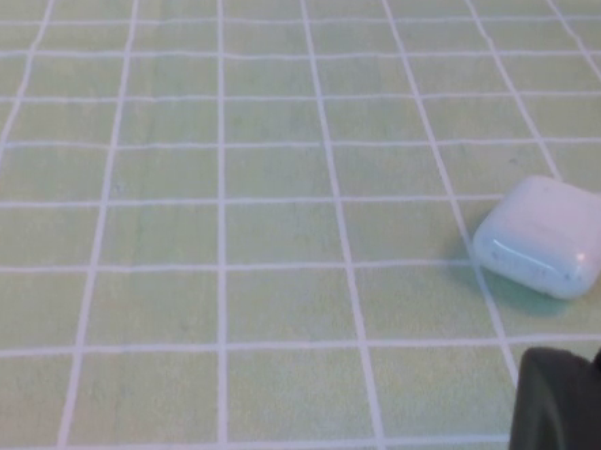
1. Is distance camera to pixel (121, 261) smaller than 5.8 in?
nope
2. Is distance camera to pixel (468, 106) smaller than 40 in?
yep
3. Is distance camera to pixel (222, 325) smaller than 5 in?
nope
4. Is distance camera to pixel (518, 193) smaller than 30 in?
yep
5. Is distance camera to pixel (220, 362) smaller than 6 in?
nope
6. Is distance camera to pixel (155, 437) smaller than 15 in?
yep
